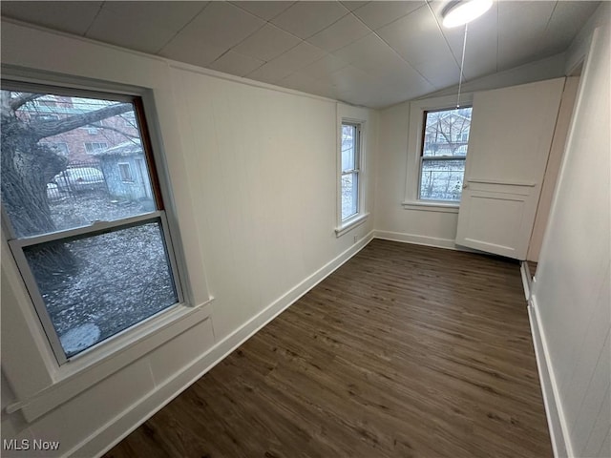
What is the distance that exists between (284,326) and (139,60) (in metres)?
2.05

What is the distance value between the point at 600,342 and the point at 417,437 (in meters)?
0.93

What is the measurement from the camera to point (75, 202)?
1205mm

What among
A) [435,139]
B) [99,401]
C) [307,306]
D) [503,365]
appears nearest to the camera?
[99,401]

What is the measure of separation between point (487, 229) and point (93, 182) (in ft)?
12.9

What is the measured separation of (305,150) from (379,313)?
66.5 inches

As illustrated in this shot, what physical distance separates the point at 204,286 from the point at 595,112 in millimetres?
2632

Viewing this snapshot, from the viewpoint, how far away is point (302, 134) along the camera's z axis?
7.84 feet

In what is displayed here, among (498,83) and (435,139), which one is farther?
(435,139)

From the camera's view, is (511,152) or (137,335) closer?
(137,335)

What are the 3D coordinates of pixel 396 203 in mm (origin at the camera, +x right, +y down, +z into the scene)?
(1460, -405, 4105)

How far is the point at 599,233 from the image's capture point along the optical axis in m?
1.19

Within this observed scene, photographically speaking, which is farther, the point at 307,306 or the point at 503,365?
the point at 307,306

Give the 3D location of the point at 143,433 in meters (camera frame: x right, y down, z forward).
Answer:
(-0.90, 1.14, 1.43)

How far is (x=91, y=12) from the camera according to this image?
954 mm

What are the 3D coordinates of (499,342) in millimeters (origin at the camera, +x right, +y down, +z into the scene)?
(1493, 869, 1970)

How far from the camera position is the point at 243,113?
181cm

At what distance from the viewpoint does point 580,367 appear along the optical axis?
1.18 metres

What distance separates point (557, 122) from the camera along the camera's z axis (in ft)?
8.72

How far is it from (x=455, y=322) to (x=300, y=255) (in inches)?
59.6

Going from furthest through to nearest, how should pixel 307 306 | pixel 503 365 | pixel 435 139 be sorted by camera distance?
pixel 435 139 > pixel 307 306 > pixel 503 365

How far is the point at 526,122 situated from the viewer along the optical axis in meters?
2.80

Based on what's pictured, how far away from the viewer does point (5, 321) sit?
3.27 ft
